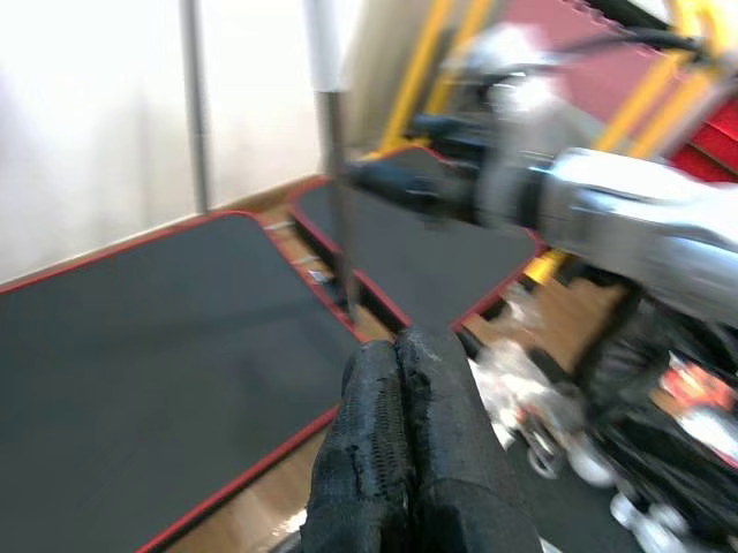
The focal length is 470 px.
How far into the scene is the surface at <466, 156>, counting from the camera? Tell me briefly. Around 31.3 cm.
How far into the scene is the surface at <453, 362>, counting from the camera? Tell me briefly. Around 8.2 cm.
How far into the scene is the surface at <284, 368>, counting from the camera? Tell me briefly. Around 45.0 cm.
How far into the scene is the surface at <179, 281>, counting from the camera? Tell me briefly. Around 48.3 cm.
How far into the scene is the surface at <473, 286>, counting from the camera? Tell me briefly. Around 59.1 cm.
